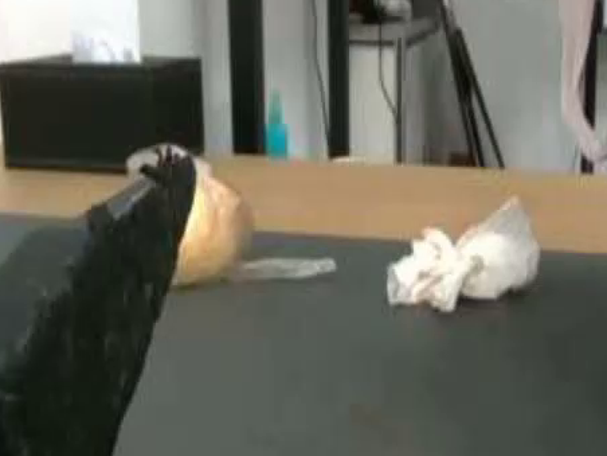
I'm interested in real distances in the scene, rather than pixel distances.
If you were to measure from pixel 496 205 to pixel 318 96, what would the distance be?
933 millimetres

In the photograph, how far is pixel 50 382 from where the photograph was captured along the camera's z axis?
8.9 cm

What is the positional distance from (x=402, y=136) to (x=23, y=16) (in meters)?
1.274

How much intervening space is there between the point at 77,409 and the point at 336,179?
0.673 meters

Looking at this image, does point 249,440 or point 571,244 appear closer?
point 249,440

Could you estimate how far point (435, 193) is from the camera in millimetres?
695

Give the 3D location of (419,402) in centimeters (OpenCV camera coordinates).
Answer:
(6.4, 7.1, 35.6)

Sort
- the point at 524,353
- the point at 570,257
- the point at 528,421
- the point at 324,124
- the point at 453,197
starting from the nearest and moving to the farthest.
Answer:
the point at 528,421 → the point at 524,353 → the point at 570,257 → the point at 453,197 → the point at 324,124

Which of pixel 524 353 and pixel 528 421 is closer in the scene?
pixel 528 421

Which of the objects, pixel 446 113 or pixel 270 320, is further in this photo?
pixel 446 113

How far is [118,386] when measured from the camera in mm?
105

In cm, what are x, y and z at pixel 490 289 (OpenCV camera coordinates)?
(13.4, 3.3, 45.4)

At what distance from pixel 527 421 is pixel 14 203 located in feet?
1.883

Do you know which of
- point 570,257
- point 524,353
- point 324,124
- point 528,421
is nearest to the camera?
point 528,421

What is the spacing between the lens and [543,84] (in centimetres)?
279.9

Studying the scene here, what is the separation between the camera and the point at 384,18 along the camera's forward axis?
2.054 m

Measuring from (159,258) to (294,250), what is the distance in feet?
1.439

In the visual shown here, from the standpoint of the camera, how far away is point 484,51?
112.55 inches

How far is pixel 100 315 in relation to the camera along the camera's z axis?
10.1cm

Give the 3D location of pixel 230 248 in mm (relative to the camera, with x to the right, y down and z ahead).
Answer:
(-52, 11, 507)

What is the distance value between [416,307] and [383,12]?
1.705m

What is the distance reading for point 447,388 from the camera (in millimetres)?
366

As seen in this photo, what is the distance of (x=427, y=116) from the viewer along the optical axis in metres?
2.636
